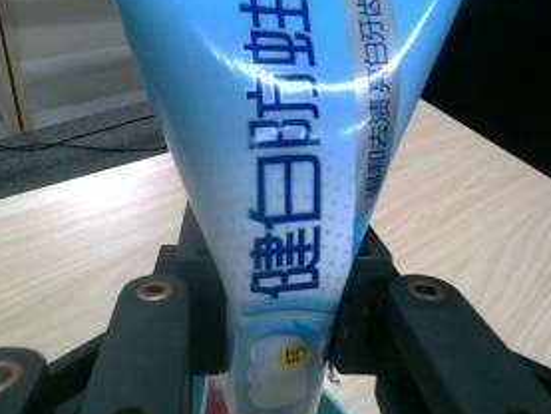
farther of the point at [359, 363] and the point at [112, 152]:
point at [112, 152]
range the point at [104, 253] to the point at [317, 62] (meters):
0.28
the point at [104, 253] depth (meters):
0.30
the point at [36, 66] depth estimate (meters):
1.56
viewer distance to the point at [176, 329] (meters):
0.06
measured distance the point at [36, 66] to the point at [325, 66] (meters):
1.85
